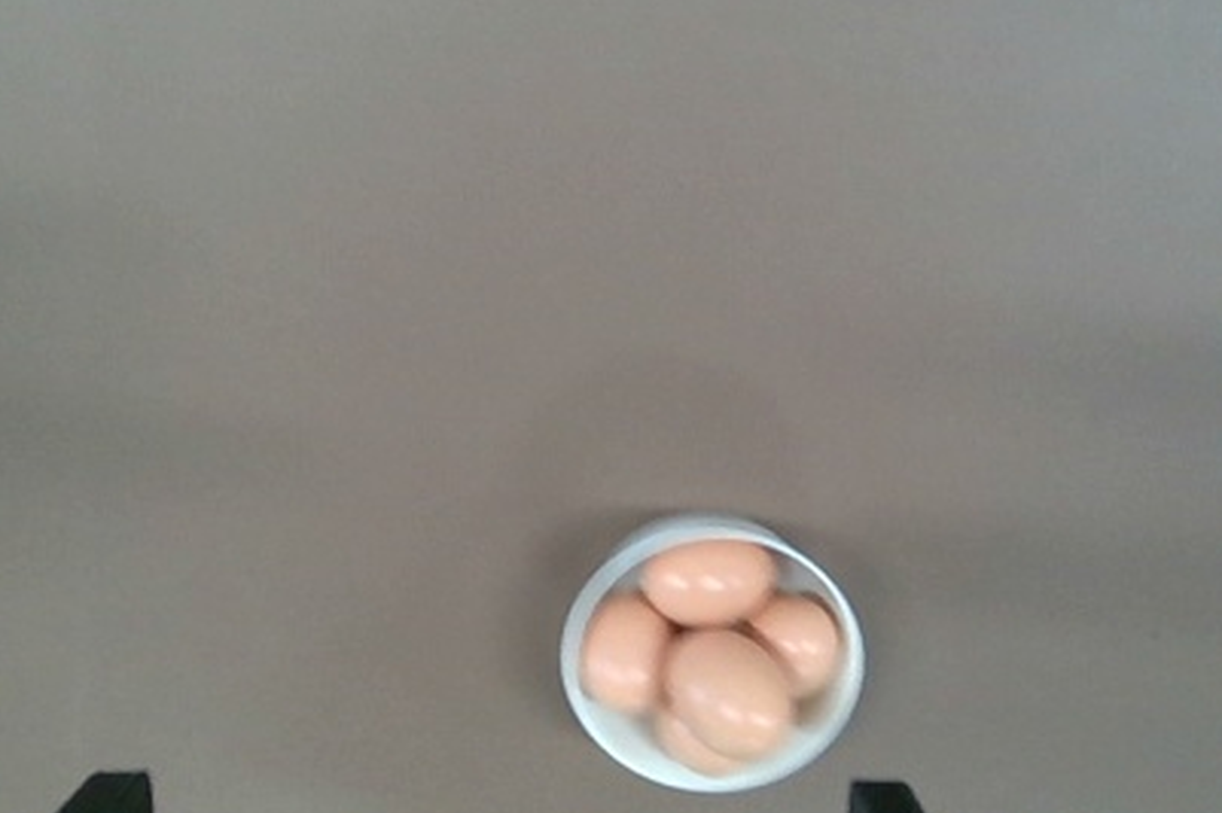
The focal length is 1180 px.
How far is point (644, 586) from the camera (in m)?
0.48
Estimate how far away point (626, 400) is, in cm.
49.5
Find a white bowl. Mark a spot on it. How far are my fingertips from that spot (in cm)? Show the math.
Where the fingertips would meet: at (511, 805), depth: about 16.4 cm
White bowl: at (620, 735), depth: about 49.3 cm
Ahead = object depth - fingertip depth = 49.3 - 16.4 = 32.9 cm
Right of the fingertips: about 2.4 cm
Down from the fingertips: about 9.1 cm
Distance = sqrt(ahead^2 + right^2 + down^2) = sqrt(32.9^2 + 2.4^2 + 9.1^2) = 34.2 cm
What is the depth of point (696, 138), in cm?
46.4
